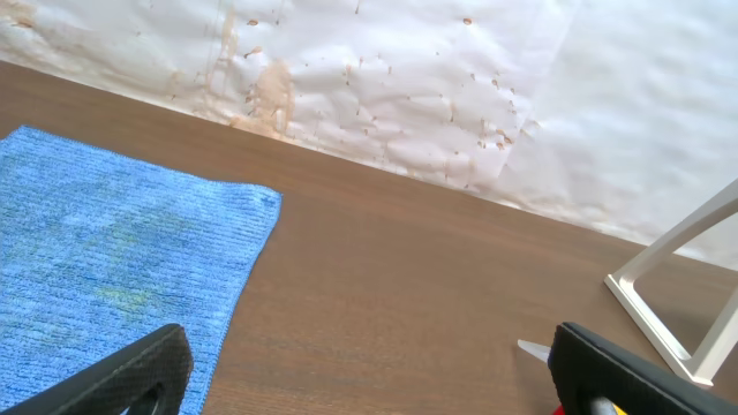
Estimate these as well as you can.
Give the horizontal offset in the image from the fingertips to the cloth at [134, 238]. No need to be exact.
9in left.
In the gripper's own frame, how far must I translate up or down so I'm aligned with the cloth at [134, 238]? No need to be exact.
4in down.
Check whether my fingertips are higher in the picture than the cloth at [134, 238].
No.
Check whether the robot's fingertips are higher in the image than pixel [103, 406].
Yes.
